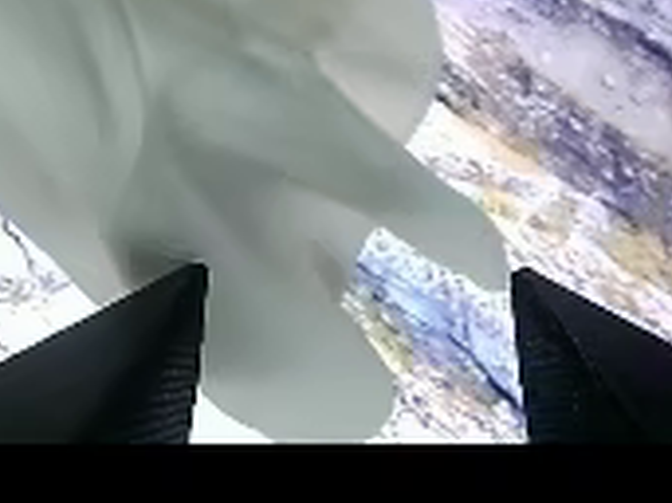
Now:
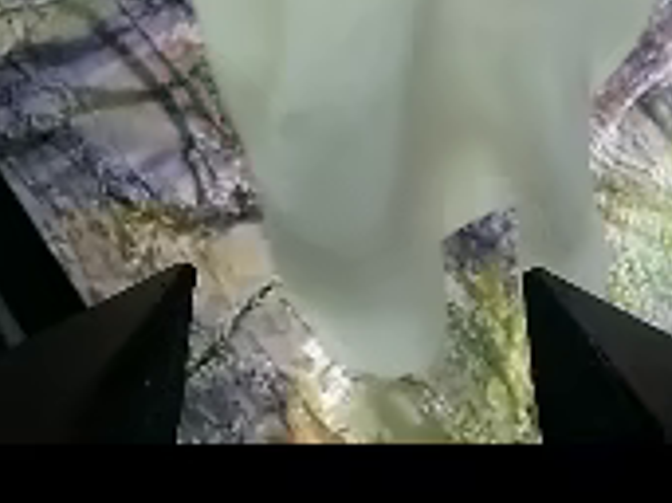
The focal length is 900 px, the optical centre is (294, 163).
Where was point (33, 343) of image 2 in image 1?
on the gripper
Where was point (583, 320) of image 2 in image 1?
on the gripper
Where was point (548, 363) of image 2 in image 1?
on the gripper
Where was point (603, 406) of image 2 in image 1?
on the gripper
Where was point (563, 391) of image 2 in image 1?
on the gripper
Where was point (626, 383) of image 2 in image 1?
on the gripper
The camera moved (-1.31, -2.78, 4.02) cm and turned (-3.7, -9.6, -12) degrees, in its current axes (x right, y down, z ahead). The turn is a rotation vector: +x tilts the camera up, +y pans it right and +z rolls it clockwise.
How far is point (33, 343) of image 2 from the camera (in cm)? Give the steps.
Match in image 1: it moves with the camera, so can't triangulate
Depth by eye ≈ 12.7 cm
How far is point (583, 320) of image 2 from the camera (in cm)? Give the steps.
Match in image 1: it moves with the camera, so can't triangulate
Depth by eye ≈ 14.3 cm
